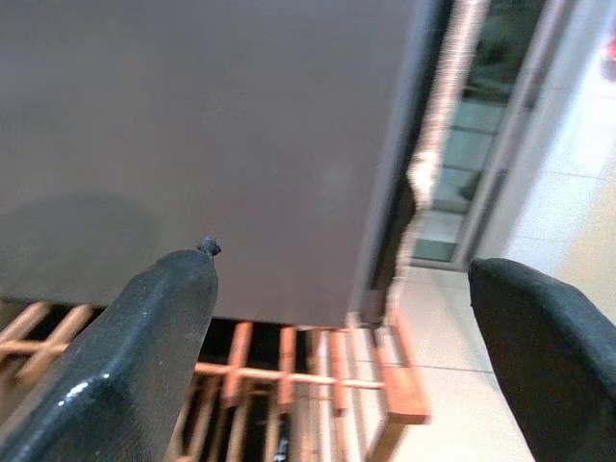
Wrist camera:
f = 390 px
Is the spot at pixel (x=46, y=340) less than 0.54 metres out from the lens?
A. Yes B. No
A. Yes
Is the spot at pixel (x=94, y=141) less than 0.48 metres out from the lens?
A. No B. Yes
B. Yes
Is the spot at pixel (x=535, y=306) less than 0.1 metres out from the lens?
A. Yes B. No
A. Yes
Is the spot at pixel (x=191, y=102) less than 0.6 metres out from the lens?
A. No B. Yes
B. Yes
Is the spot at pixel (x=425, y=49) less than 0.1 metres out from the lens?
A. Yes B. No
B. No
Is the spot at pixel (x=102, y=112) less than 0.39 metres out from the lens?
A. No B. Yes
B. Yes
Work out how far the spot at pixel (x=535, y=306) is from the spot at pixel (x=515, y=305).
0.007 metres.
